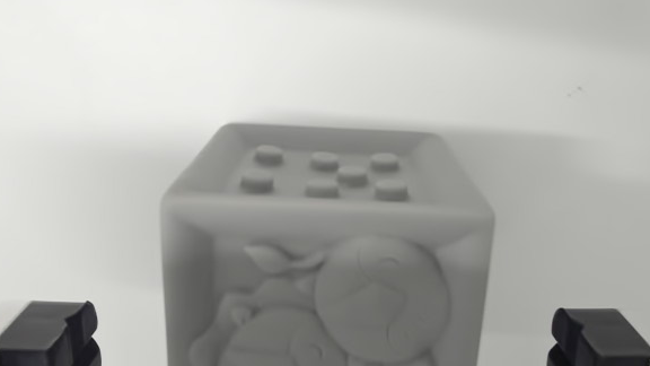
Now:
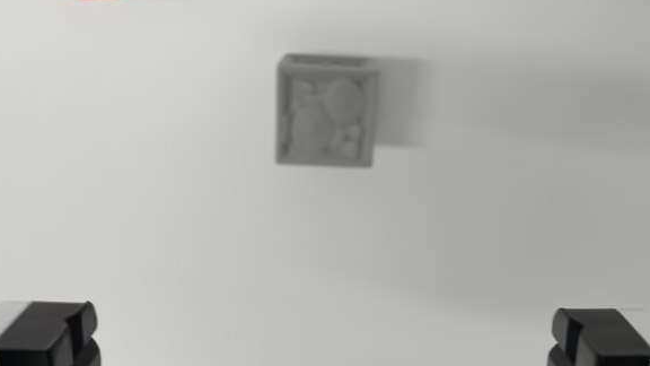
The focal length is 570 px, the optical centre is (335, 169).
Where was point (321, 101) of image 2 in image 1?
[307, 302]
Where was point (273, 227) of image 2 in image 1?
out of view
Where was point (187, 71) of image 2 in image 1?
out of view
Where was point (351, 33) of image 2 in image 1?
[387, 77]
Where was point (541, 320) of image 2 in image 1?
out of view
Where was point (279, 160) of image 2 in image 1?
out of view
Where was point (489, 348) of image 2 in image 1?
out of view
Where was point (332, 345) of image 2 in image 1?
out of view
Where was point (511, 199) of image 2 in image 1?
out of view
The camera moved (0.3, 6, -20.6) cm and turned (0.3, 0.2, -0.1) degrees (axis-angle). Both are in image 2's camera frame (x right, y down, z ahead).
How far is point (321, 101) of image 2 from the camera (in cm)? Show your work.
Same point in image 1: (307, 302)
Lens distortion: small
With the camera's turn undone = (307, 302) rotated by (-0.3, -0.2, 0.1) degrees = (305, 305)
Parallax in y = 305 - 101 = 204 px
Pixels from centre = 305 - 169 = 136 px
Depth = (focal length * move down - pixels from centre * move ahead) / parallax = (570 * 6 - 136 * (-20.6)) / 204 = (3420 - (-2801.6)) / 204 = 6221.6 / 204 = 30.5 cm
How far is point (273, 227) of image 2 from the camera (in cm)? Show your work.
Same point in image 1: out of view, so can't triangulate
Depth ≈ 37.7 cm
